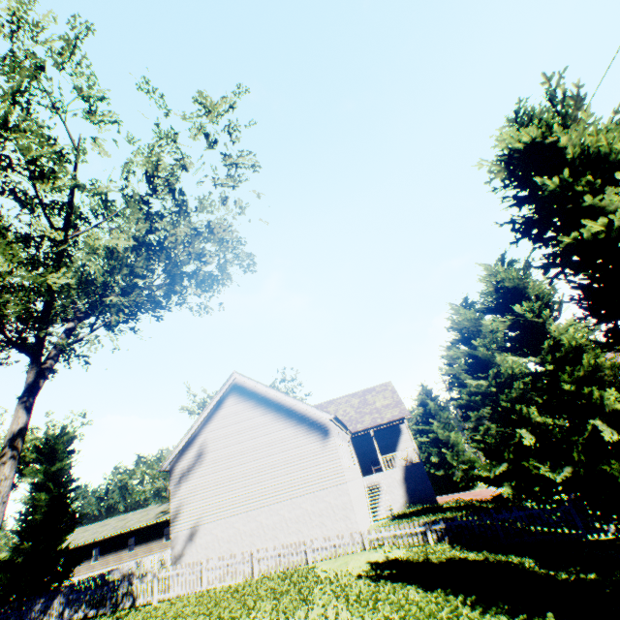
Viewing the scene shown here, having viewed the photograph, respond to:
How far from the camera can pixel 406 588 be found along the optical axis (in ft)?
28.9

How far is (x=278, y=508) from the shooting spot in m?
16.5

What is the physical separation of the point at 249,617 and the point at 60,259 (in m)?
14.4

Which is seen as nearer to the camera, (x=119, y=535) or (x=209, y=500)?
(x=209, y=500)

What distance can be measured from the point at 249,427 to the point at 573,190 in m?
18.2

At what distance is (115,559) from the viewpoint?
38.4 m

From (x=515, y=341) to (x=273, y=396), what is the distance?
1328 cm

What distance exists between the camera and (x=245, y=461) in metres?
18.0

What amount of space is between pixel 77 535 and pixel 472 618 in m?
56.2

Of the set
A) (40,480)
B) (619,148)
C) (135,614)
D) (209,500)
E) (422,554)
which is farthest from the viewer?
(40,480)

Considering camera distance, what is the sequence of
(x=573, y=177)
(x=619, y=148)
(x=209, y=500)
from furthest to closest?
(x=209, y=500) → (x=573, y=177) → (x=619, y=148)

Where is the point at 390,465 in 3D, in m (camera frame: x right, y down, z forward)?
(7.09, 13.62, 27.16)

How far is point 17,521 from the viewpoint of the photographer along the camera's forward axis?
21375mm

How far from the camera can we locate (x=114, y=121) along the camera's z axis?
14078mm

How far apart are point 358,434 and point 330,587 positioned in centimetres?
1770

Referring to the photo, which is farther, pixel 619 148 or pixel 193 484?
pixel 193 484

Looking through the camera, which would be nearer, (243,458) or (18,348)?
(18,348)

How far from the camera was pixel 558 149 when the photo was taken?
8.29 meters

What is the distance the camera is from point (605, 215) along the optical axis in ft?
23.2

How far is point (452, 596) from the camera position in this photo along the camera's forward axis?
7820mm

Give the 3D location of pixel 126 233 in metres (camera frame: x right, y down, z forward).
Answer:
(-6.45, -2.67, 10.89)

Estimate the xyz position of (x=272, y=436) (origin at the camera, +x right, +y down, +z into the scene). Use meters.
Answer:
(-2.20, 7.46, 18.28)

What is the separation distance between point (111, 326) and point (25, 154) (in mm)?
11834
